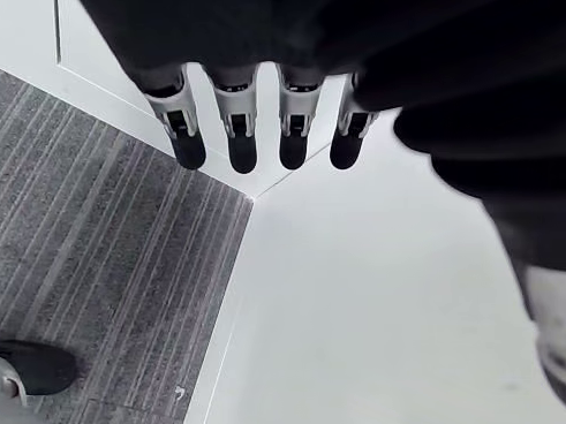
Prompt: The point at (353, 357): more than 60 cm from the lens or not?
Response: no

